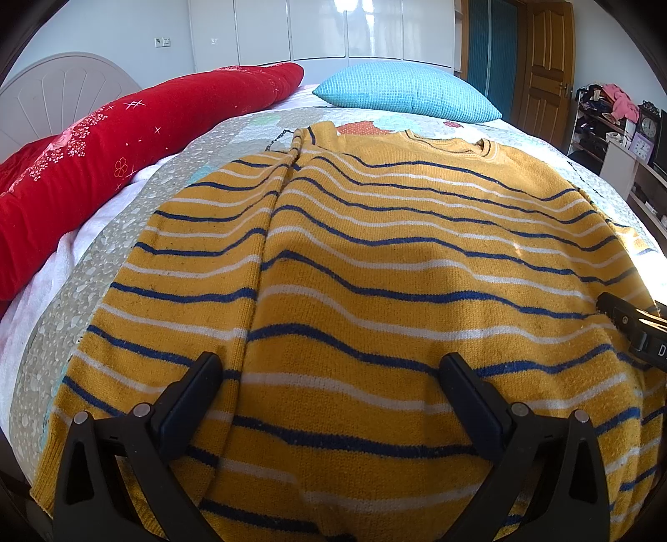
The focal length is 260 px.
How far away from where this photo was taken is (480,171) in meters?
0.227

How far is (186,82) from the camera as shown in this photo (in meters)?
0.366

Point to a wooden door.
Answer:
(546, 63)

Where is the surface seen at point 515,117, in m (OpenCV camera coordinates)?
(2.179, -1.903, 1.983)

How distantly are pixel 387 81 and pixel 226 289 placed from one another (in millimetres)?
556

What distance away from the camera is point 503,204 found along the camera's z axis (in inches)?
7.64

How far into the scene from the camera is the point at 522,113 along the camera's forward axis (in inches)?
72.25

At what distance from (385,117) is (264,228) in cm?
41.6

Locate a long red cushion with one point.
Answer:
[104,142]

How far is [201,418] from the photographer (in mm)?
77

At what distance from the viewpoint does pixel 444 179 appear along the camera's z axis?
21.6cm

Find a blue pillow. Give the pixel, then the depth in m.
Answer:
[404,94], 0.437 m

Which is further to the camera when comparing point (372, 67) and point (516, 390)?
point (372, 67)

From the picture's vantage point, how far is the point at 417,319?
0.386 feet

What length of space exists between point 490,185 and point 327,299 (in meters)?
0.216

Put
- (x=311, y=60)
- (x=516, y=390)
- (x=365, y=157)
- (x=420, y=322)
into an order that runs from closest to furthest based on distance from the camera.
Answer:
(x=516, y=390), (x=420, y=322), (x=365, y=157), (x=311, y=60)

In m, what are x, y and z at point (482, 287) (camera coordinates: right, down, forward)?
(0.083, 0.005, 0.124)

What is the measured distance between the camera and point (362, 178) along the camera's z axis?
0.736 ft

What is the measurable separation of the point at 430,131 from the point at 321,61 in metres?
1.789
